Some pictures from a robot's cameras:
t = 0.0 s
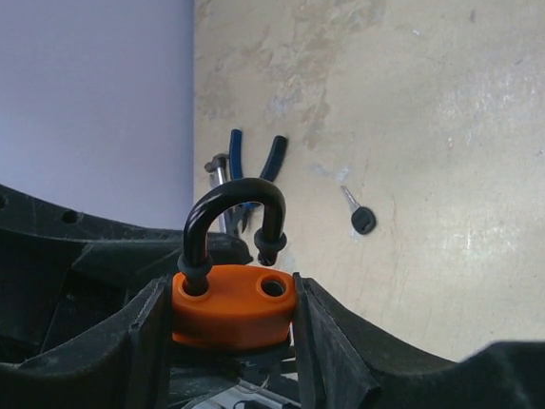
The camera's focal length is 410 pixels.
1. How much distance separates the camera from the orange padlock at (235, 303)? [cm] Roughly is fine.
13
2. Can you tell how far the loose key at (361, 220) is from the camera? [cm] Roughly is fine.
45
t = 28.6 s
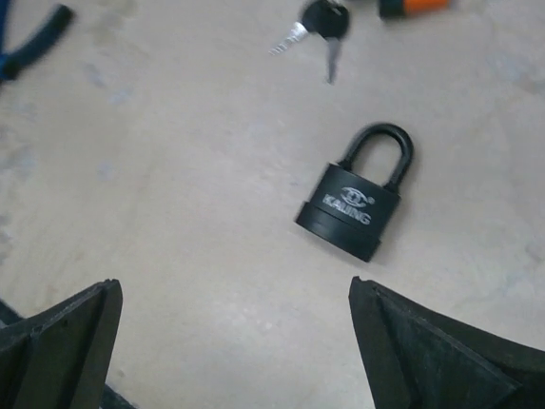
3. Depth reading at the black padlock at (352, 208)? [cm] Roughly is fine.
27
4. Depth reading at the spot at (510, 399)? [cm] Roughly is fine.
6
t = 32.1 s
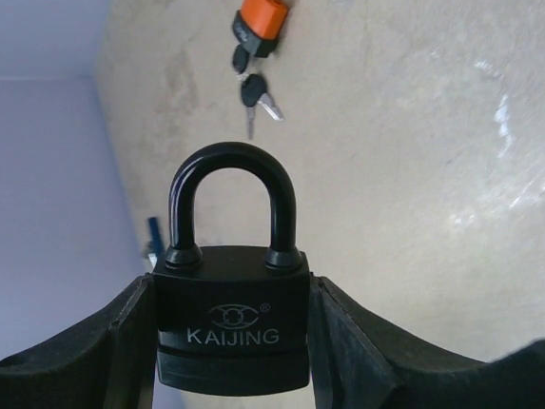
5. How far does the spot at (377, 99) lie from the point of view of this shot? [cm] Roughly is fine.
27
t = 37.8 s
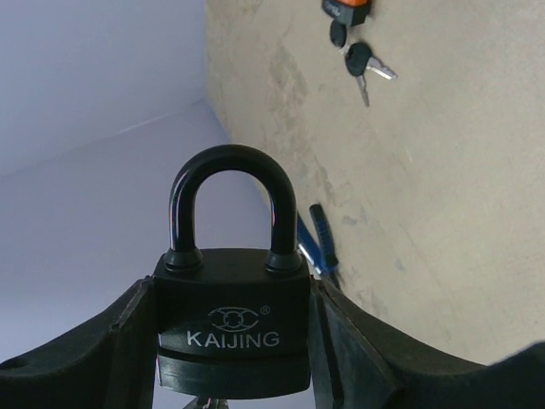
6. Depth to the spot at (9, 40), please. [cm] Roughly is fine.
58
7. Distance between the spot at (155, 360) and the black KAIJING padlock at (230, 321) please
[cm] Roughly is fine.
3
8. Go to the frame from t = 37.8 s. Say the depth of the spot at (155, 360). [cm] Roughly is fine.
13
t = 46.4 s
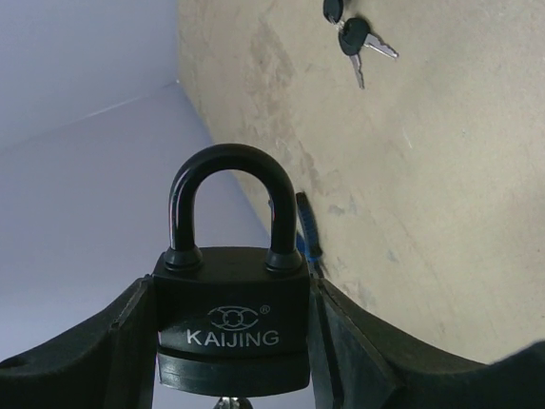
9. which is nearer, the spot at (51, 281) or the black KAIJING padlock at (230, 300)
black KAIJING padlock at (230, 300)
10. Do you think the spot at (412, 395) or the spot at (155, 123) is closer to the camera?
spot at (412, 395)
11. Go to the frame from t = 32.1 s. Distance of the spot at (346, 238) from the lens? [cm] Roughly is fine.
32
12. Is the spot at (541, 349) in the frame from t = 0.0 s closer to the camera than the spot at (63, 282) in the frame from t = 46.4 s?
yes
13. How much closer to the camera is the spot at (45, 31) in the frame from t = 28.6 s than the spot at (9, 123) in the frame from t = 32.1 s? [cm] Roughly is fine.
35
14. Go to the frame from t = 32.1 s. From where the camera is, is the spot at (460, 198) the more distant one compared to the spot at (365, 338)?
yes
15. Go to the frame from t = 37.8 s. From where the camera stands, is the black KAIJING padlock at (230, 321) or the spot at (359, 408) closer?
spot at (359, 408)
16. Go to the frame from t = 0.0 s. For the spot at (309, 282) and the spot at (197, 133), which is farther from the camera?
spot at (197, 133)
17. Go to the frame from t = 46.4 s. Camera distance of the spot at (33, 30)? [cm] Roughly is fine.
59
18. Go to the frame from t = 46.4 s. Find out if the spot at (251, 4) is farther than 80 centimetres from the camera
no
